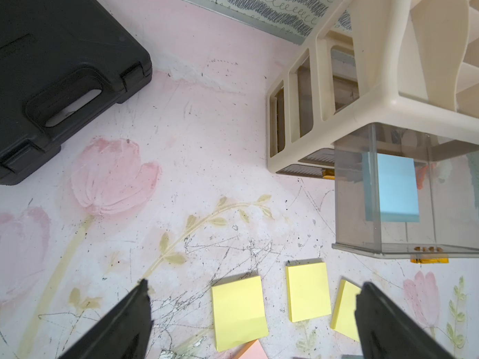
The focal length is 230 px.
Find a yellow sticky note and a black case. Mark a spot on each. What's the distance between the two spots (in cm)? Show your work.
Yellow sticky note: at (239, 316), depth ≈ 33.9 cm
Black case: at (27, 44), depth ≈ 27.3 cm
Difference in the image plane ≈ 41.8 cm
Depth difference = 33.9 - 27.3 = 6.6 cm
Distance = sqrt(difference in the image plane^2 + depth difference^2) = sqrt(41.8^2 + 6.6^2) = 42.3 cm
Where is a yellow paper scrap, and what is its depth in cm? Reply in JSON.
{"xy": [343, 323], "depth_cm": 39.5}
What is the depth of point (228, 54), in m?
0.450
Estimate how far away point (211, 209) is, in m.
0.370
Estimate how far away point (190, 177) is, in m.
0.369
